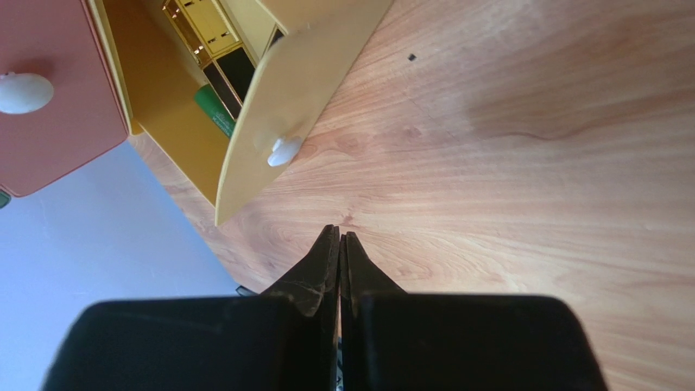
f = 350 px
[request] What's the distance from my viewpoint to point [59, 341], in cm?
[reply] 65.2 cm
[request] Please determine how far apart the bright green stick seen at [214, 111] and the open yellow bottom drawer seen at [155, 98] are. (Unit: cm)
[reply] 4.0 cm
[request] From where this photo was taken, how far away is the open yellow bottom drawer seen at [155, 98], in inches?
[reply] 9.7 in
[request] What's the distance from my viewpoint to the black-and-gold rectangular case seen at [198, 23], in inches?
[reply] 8.2 in
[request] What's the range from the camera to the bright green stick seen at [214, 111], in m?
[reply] 0.255 m
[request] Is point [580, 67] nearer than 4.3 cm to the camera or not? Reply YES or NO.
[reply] NO
